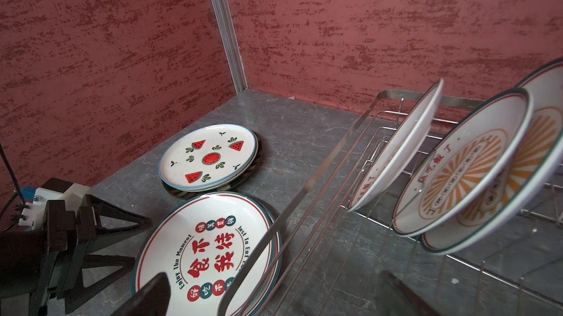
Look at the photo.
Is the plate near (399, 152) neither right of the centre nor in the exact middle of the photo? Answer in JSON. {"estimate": "no"}
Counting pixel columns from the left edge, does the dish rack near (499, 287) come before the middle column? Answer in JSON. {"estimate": "no"}
